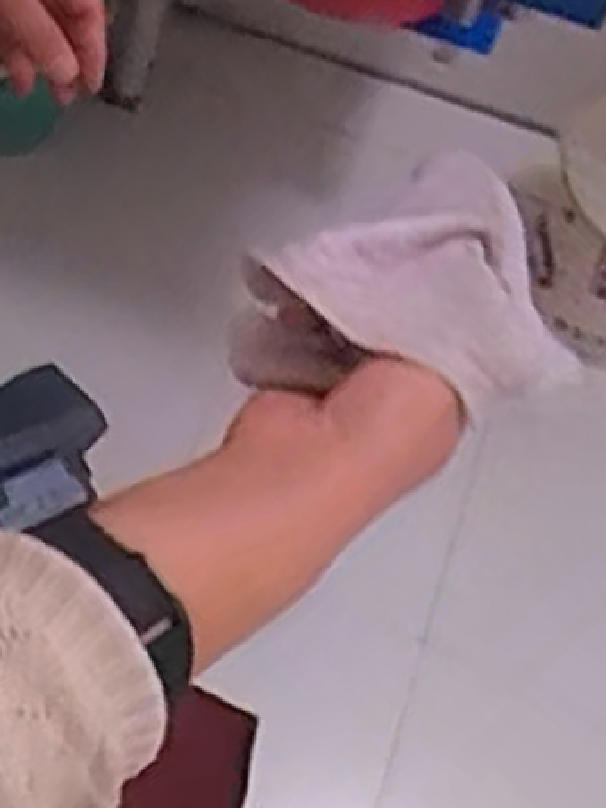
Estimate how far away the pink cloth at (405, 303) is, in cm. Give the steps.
Edge pixels: (233, 374), (526, 255)
Physical size ≈ 10.7 cm
Size in pixels = sqrt((526 - 233)^2 + (374 - 255)^2) = 316 px
Focal length ≈ 1320 px
Depth = focal length * physical size / size in pixels = 1320 * 10.7 / 316 = 44.7 cm
